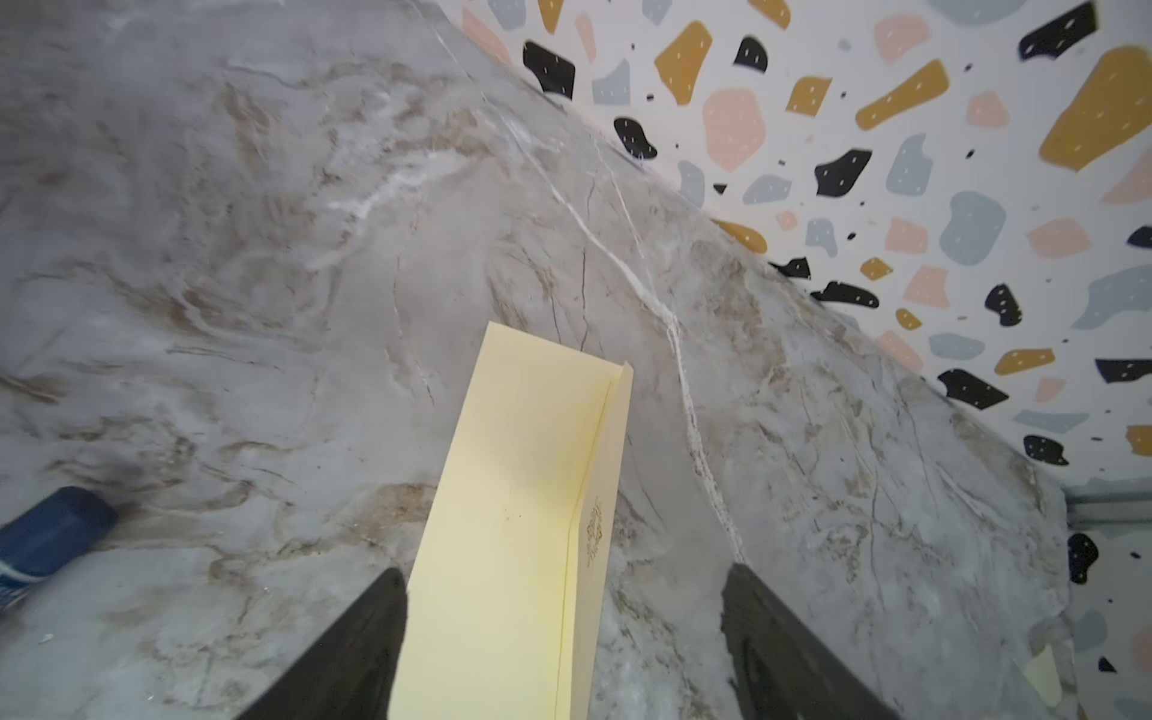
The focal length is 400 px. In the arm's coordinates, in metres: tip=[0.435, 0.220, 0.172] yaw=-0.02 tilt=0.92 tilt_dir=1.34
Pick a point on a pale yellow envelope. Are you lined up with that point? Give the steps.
Pale yellow envelope: at (511, 529)
Where the gripper would land if lowered vertically: (492, 568)
Offset right in the image ≈ 0.009 m
Offset up in the image ≈ 0.019 m
Image right, in the arm's axes = (cos(yaw), sin(yaw)) = (cos(-0.02), sin(-0.02)) = (1.000, -0.020)
Image up, in the arm's axes = (-sin(yaw), cos(yaw)) = (0.020, 1.000)
Move = offset right × image right + offset up × image up = 0.009 × (1.000, -0.020) + 0.019 × (0.020, 1.000) = (0.009, 0.019) m
New position = tip + move = (0.435, 0.220) + (0.009, 0.019) = (0.444, 0.239) m
Length of the move = √(0.009² + 0.019²) = 0.021 m
Lined up (within 0.02 m)? 0.021 ≥ 0.02, so no
